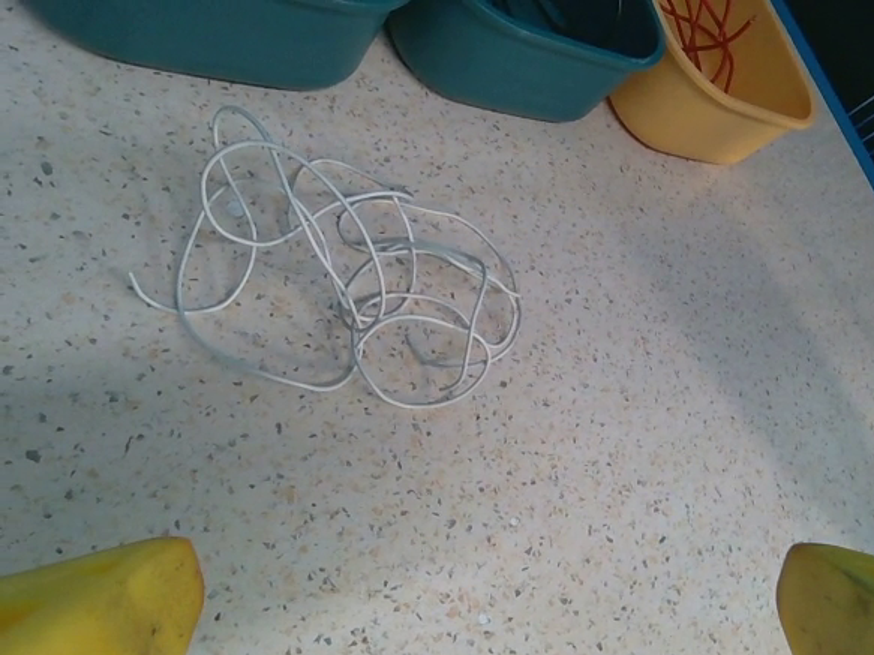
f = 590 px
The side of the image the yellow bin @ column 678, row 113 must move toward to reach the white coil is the left.
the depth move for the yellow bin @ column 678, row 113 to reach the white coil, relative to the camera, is closer
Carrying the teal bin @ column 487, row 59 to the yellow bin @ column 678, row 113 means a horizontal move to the right in the frame.
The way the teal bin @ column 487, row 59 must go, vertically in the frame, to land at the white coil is down.
